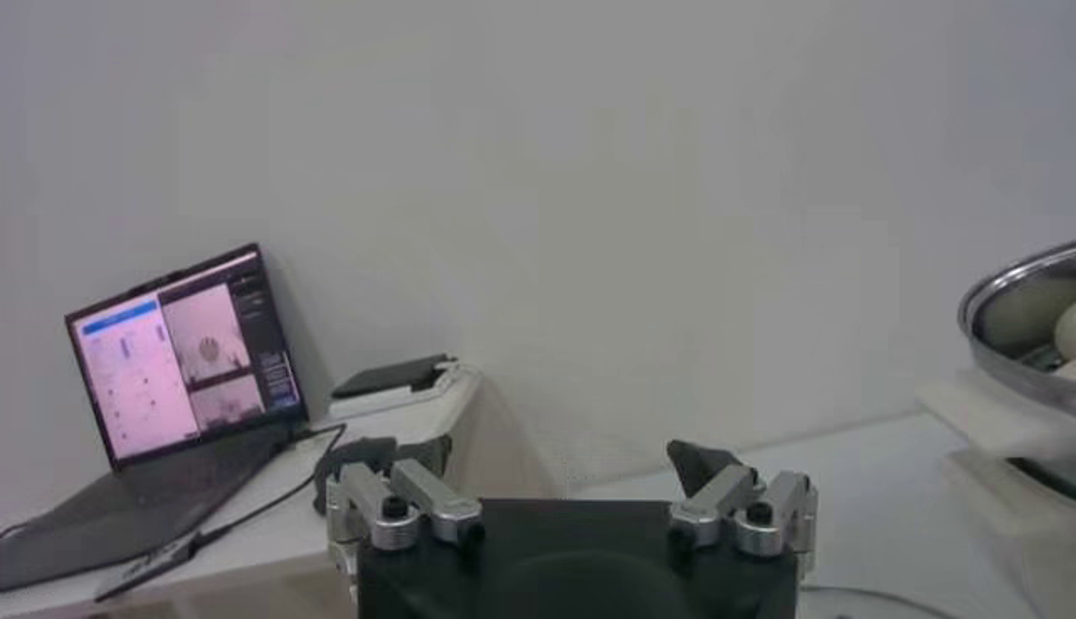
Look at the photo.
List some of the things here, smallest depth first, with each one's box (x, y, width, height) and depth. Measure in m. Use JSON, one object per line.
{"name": "black rectangular device", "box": [331, 353, 121, 46], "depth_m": 0.684}
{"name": "black laptop", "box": [0, 244, 306, 346], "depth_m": 0.779}

